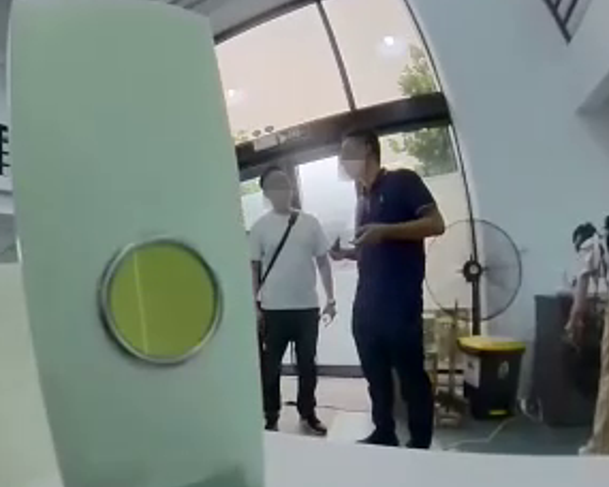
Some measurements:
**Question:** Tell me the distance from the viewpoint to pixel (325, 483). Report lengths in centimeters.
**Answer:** Approx. 32.6 cm.

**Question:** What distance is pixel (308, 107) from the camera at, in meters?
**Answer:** Approx. 3.674 m.

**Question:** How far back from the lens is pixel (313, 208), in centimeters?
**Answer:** Approx. 354.4 cm.

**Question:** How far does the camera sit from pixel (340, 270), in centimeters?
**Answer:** Approx. 340.2 cm.

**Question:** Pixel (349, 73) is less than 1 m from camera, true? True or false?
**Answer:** False.

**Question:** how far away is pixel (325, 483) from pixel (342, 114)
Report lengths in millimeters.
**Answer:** Approx. 3546 mm.

